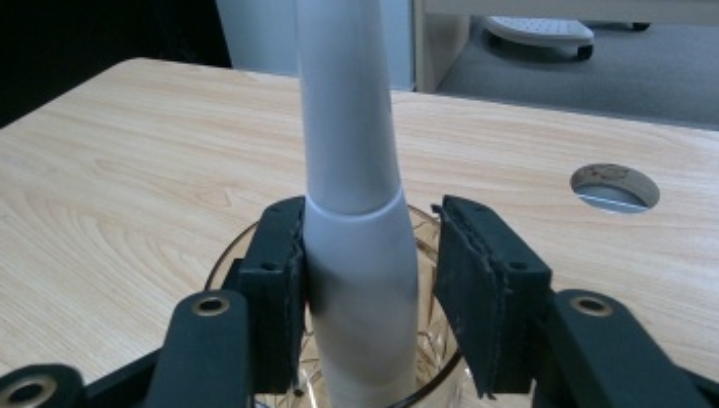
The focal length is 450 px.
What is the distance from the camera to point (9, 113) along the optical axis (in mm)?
1129

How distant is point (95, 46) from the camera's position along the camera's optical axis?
1.291 m

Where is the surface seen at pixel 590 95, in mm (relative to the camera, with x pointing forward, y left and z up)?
(1393, -706, 333)

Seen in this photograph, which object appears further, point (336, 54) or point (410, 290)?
point (410, 290)

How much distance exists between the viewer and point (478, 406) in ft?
0.636

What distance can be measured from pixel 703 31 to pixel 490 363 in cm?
204.5

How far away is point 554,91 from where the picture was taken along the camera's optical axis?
4.711 feet

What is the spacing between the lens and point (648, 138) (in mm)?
323

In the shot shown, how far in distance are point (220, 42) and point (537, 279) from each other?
1.701m

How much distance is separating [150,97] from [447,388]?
46.8 cm

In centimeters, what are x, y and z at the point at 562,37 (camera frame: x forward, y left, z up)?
(151.6, -67.5, 55.5)

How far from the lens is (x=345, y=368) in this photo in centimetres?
9.8

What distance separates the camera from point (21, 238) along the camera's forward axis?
306 mm

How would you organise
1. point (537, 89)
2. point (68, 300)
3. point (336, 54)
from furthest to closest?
point (537, 89)
point (68, 300)
point (336, 54)

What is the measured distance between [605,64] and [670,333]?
156.3 centimetres

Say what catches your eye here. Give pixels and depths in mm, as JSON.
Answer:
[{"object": "white electric toothbrush", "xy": [355, 226], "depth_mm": 82}]

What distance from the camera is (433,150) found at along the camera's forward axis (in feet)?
1.105

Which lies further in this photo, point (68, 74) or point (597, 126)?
point (68, 74)
